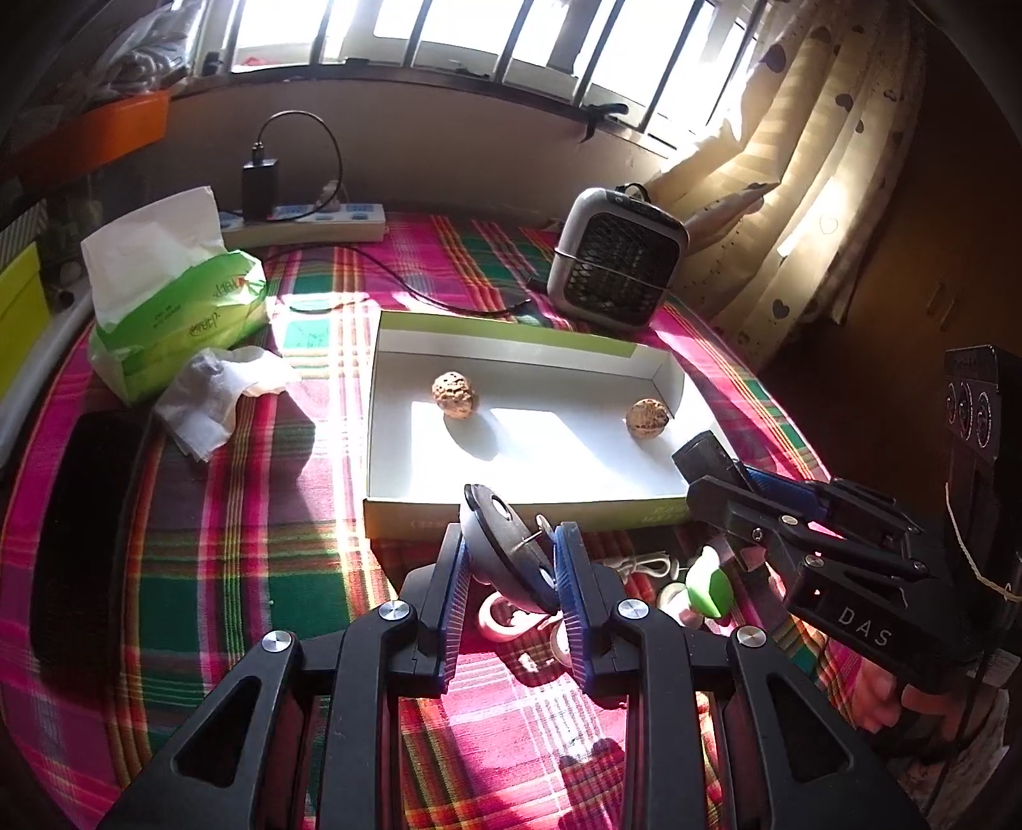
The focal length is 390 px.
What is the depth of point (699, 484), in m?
0.154
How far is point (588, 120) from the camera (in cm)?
48.2
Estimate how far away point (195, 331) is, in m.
0.188
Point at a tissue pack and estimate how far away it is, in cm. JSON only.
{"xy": [214, 304], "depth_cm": 19.8}
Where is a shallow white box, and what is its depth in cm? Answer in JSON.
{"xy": [548, 439], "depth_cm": 25.3}
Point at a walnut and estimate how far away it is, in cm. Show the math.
Pixel: (455, 396)
Edge pixels: (440, 376), (471, 415)
Size in pixels = sqrt((471 - 440)^2 + (415 - 376)^2) = 50 px
Physical size ≈ 3.0 cm
Depth = focal length * physical size / size in pixels = 390 * 3.0 / 50 = 23.4 cm
